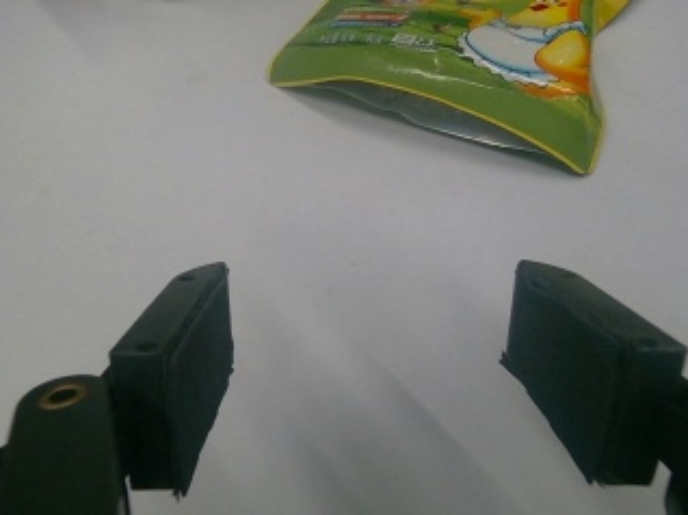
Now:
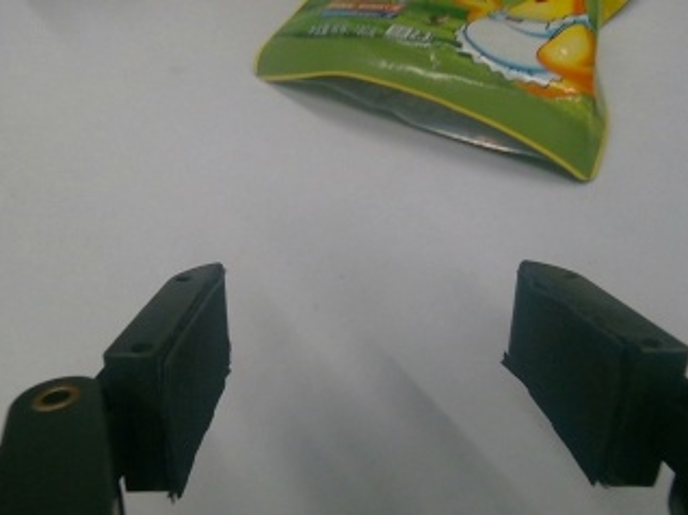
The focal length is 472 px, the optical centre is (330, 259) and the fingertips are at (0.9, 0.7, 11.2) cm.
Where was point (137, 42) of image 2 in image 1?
[157, 53]
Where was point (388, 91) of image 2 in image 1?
[394, 94]
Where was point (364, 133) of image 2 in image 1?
[372, 133]
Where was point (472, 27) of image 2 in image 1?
[473, 33]
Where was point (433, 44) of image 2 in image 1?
[437, 49]
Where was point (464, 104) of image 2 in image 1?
[466, 104]
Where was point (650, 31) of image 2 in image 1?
[643, 36]
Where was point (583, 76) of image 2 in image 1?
[579, 78]
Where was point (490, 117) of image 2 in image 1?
[491, 116]
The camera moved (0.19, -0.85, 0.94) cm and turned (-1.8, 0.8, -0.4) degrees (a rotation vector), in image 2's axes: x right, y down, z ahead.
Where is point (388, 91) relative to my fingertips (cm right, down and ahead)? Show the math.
Match in image 1: (394, 94)
Lens distortion: small
Without the rotation = (394, 94) rotated by (1.8, -0.8, 0.4) degrees = (389, 78)
Parallax in y = 78 − 91 = -13 px
Pixels from centre = 78 − 259 = -181 px
Depth = (focal length × move down − pixels from centre × move ahead) ÷ parallax = (472 × (-0.85) − (-181) × 0.94) ÷ (-13) = (-401.2 − (-170.14)) ÷ (-13) = -231.06 ÷ (-13) = 17.8 cm
Right of the camera = (x − centre x) × depth ÷ focal length = (388 − 330) × 17.8 ÷ 472 = 2.2 cm
Down from the camera = (y − centre y) × depth ÷ focal length = (91 − 259) × 17.8 ÷ 472 = -6.3 cm
From the fingertips = (right, down, depth) − fingertips = (2.2, -6.3, 17.8) − (0.9, 0.7, 11.2) = (1.3, -7.0, 6.6) cm
Would closing now pinch that exact spot? no
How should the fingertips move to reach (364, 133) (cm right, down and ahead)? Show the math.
Match in image 1: (372, 133)
Lens distortion: small, but the shift is too small to rely on once the turn is undone
Depth by eye ≈ 18.6 cm
Right of the camera = (x − centre x) × depth ÷ focal length = (364 − 330) × 18.6 ÷ 472 = 1.3 cm
Down from the camera = (y − centre y) × depth ÷ focal length = (133 − 259) × 18.6 ÷ 472 = -5.0 cm
From the fingertips = (right, down, depth) − fingertips = (1.3, -5.0, 18.6) − (0.9, 0.7, 11.2) = (0.4, -5.7, 7.4) cm
Would closing now pinch that exact spot? no
